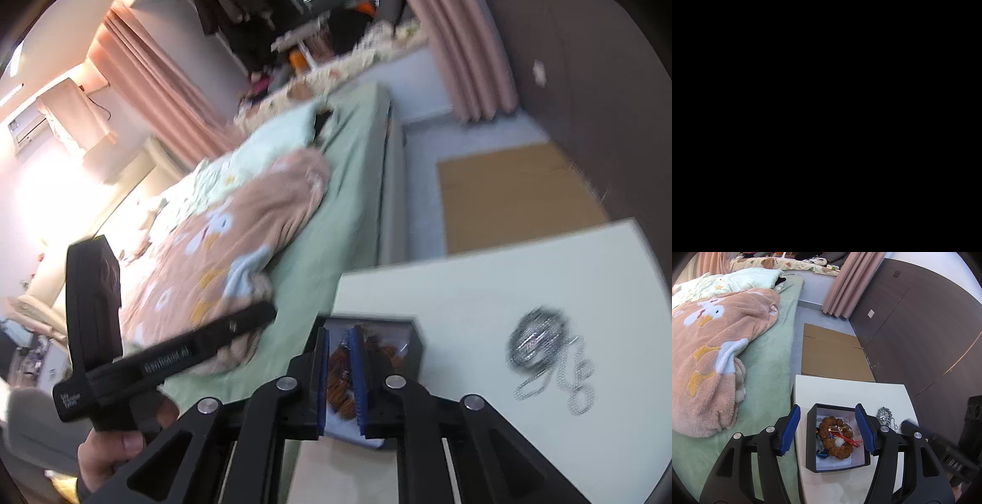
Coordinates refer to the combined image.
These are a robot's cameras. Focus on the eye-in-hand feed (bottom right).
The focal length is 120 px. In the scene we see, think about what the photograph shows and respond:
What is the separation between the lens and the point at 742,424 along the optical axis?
174 mm

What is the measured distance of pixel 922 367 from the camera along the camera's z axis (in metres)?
0.636

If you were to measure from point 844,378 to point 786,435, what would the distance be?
0.918 m

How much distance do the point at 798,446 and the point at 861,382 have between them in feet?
0.833

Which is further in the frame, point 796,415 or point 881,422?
point 881,422

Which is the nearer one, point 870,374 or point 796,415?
point 796,415

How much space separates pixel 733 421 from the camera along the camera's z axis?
165 millimetres

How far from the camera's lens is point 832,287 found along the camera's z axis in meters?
1.179

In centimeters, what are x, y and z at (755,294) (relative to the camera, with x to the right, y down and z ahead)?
(-26.0, -29.8, 29.9)

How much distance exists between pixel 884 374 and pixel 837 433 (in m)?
0.942

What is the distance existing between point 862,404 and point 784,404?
0.201 m

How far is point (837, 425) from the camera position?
0.228 meters

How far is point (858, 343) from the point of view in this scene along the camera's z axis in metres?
1.381

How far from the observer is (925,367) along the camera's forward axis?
0.619 meters

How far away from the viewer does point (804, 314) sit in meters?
1.364

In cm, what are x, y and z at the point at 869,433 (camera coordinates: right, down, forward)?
(3.0, 4.1, 7.5)
